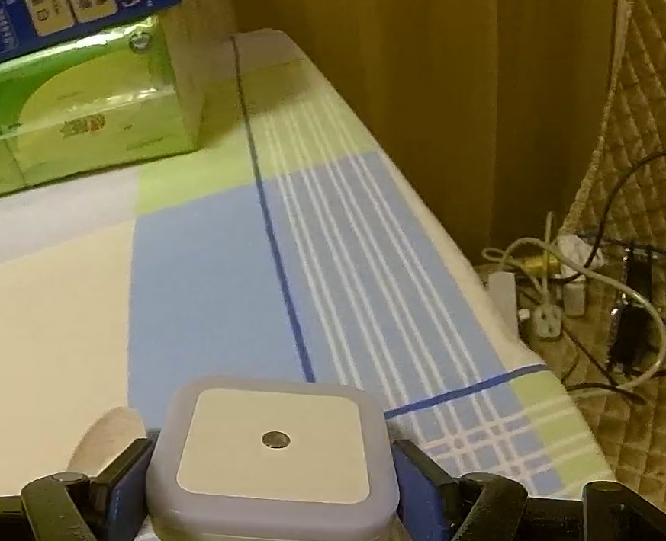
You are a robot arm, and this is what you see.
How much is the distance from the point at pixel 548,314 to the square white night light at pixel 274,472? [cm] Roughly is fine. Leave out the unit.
58
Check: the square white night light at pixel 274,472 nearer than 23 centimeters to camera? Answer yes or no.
yes
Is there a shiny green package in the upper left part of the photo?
Yes, a shiny green package is there.
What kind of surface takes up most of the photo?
It is a surface covered with a cloth patterned in blue, green and cream blocks and stripes.
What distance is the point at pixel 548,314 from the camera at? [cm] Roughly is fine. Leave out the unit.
63
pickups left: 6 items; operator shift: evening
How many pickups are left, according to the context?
6 items
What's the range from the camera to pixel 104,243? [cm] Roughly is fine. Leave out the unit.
31
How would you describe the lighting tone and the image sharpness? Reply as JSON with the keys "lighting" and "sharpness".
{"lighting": "warm, yellowish indoor light", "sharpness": "slightly soft and grainy"}
